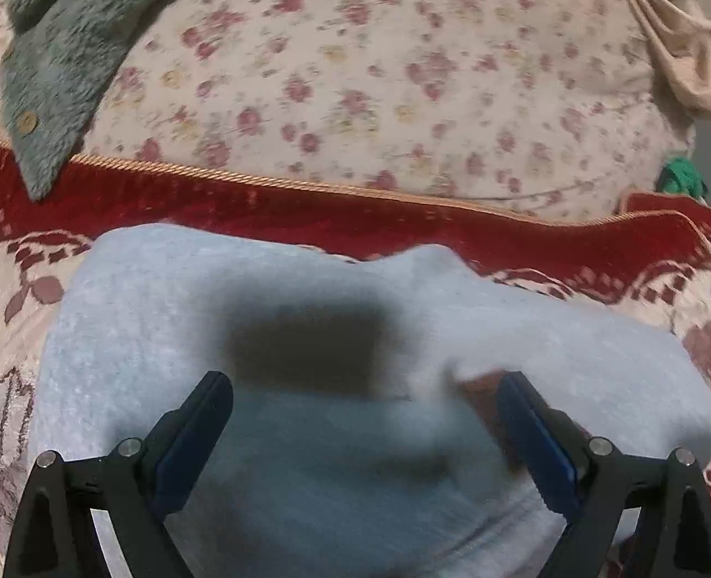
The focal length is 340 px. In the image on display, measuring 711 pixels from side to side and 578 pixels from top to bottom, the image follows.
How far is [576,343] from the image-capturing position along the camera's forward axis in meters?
0.209

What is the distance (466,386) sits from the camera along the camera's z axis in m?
0.156

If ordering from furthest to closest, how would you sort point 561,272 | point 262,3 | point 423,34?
point 561,272 > point 423,34 > point 262,3

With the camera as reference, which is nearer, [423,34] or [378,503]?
[378,503]

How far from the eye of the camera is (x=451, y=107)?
13.45 inches

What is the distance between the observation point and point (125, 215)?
29.3cm

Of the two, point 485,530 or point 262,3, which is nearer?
point 485,530

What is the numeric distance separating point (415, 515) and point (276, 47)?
0.394 m

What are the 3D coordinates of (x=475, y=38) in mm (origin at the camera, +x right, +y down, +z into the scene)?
(146, -308, 318)

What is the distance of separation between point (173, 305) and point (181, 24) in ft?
1.091

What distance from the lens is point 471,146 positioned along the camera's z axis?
0.361m

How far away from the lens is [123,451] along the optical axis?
65mm

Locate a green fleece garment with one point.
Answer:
(68,34)

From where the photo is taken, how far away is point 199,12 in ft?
0.818

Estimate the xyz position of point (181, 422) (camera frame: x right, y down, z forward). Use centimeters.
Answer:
(-4.9, 3.8, 8.2)

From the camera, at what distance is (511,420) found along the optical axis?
0.306ft

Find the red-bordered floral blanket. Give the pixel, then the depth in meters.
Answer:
[312, 222], 0.342 meters

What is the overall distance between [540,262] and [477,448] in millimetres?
329

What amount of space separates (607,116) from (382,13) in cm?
42.5
